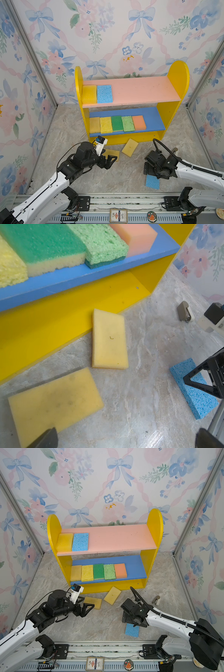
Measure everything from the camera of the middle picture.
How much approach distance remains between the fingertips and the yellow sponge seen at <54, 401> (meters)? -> 0.100
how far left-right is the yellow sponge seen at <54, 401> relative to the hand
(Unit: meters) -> left 0.102
